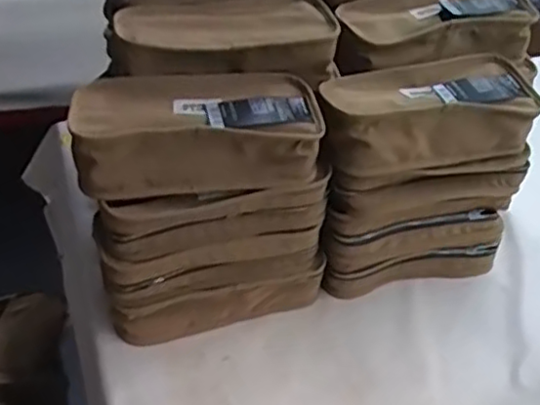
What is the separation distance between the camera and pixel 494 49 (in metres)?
0.614

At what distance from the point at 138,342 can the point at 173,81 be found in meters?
0.225

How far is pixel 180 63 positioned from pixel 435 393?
340 millimetres

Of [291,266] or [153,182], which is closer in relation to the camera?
[153,182]

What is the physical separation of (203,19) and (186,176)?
0.166 meters

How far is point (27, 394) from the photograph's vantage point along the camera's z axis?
87.7 centimetres

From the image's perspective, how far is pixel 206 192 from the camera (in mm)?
510

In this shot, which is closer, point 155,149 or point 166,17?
point 155,149

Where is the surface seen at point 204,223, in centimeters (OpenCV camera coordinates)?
(-5.2, 1.7, 52.5)

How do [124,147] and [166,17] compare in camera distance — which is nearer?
[124,147]

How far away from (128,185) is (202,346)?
165mm

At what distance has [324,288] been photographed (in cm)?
62.0

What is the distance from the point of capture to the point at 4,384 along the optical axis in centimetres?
89.6

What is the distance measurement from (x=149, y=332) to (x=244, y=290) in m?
0.089

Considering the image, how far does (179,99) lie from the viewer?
1.753 ft

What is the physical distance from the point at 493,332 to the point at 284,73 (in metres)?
0.296

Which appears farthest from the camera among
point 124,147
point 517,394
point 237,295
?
point 237,295

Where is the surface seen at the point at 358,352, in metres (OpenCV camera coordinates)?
(0.076, 0.129, 0.556)

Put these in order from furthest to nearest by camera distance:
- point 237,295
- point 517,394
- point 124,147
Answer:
point 237,295
point 517,394
point 124,147

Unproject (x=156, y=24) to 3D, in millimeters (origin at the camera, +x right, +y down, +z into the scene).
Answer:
(-97, -152, 562)

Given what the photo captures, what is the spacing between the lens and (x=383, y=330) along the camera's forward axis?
0.575m

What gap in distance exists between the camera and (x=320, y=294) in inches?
24.51

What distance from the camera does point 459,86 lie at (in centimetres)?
56.1
